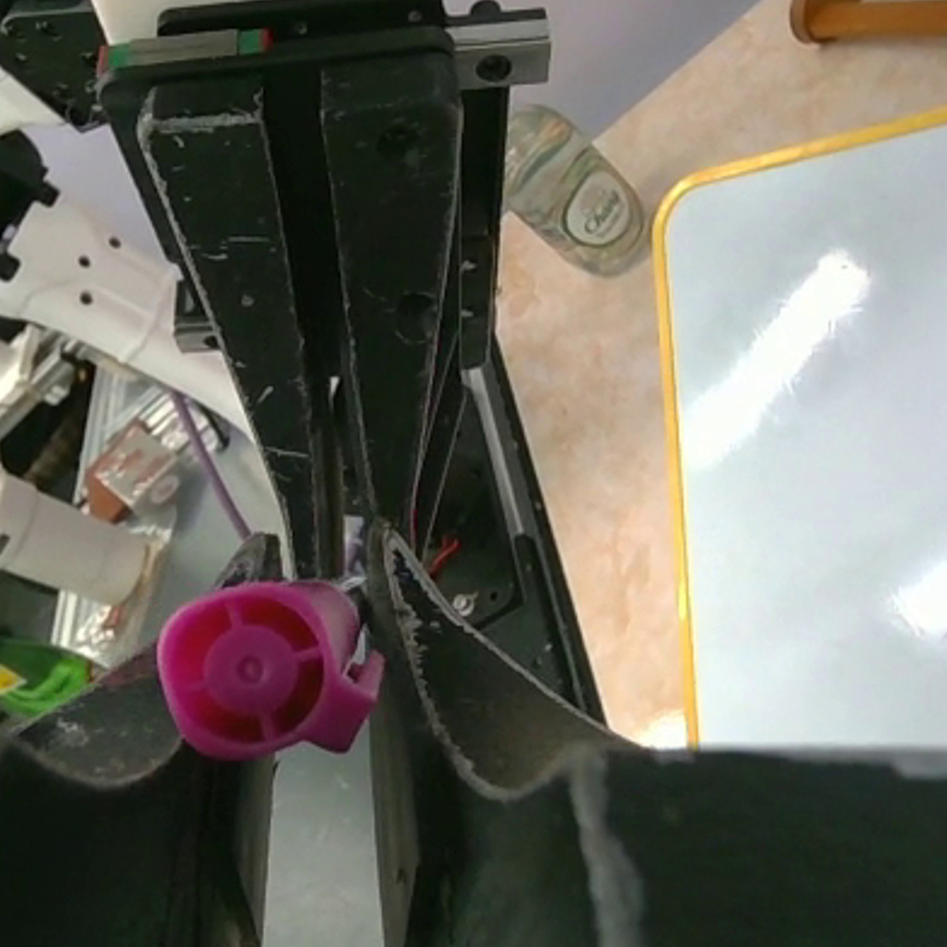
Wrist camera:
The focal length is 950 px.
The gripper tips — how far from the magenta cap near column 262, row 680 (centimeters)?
My estimate: 7.4 cm.

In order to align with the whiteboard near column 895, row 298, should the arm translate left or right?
Right, judging by the image.

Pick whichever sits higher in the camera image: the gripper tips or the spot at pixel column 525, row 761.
In the camera image, the gripper tips appear higher than the spot at pixel column 525, row 761.

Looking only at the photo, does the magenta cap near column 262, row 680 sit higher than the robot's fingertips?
No.

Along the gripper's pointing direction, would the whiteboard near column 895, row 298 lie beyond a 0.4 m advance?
no

